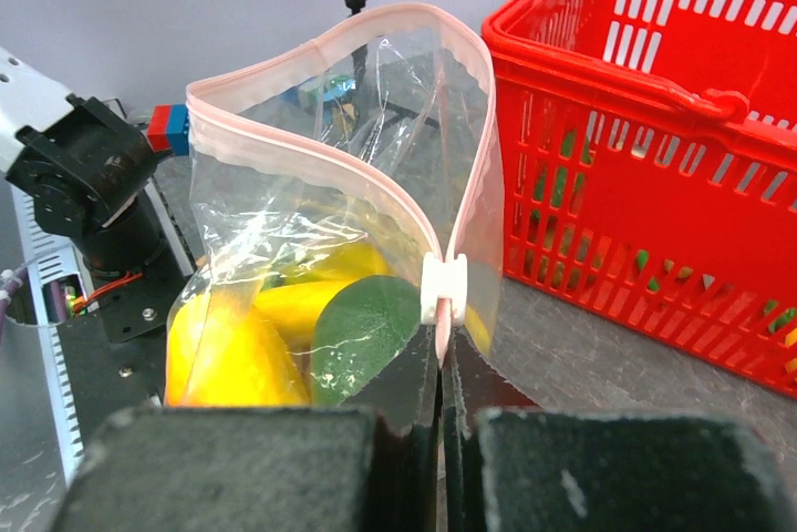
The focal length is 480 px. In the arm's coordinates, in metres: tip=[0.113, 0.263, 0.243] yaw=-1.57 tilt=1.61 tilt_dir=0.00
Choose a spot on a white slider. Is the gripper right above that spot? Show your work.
White slider: at (444, 286)
Where the gripper would land: (440, 321)
Offset right in the picture ≈ -0.001 m
Offset up in the picture ≈ -0.007 m (measured parallel to the ground, though from here the point appears above the landing spot)
Picture right, in the arm's axes = (cos(yaw), sin(yaw)) = (cos(-1.57), sin(-1.57)) = (0.001, -1.000)
Picture up, in the arm's axes = (-sin(yaw), cos(yaw)) = (1.000, 0.001)
Move = offset right × picture right + offset up × picture up = -0.001 × (0.001, -1.000) + (-0.007) × (1.000, 0.001) = (-0.007, 0.001) m
New position = tip + move = (0.113, 0.263) + (-0.007, 0.001) = (0.106, 0.264) m
Distance to move = √((-0.007)² + 0.001²) = 0.007 m
Lined up (within 0.02 m)? 0.007 < 0.02, so yes
